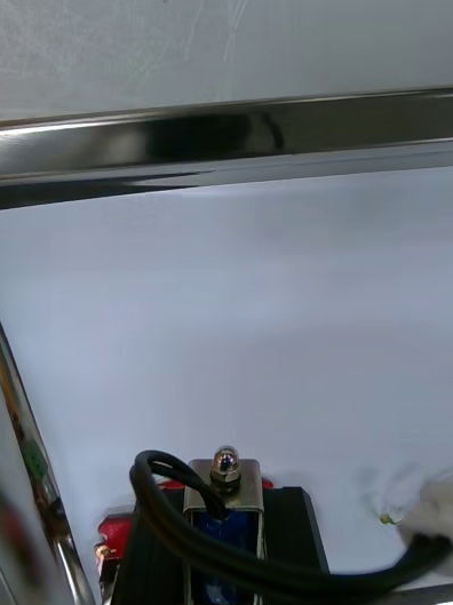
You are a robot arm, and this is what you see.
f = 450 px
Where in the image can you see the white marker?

white marker not found

At which pixel can you see a metal tray, and how far away, in cm?

(249, 130), 9.3 centimeters

how far away is pixel (293, 443) from the camera in this shot
Answer in cm.

17.3 centimeters

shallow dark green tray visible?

no

Report the depth value at pixel (60, 243). Answer in cm.

12.8 centimeters

